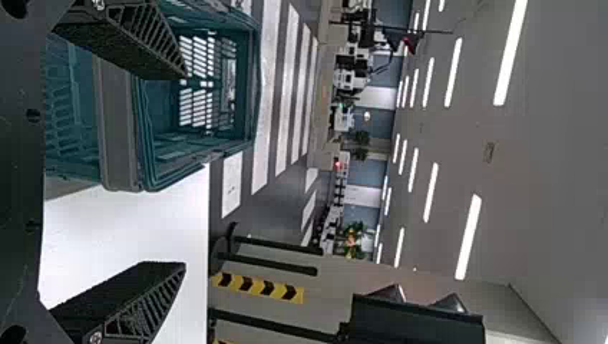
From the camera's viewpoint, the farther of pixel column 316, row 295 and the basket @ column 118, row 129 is pixel column 316, row 295.
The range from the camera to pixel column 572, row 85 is 8.2 ft.
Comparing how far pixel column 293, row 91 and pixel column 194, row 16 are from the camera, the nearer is pixel column 194, row 16.
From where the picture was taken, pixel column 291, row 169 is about 17.6 ft away.
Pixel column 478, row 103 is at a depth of 14.7 ft.
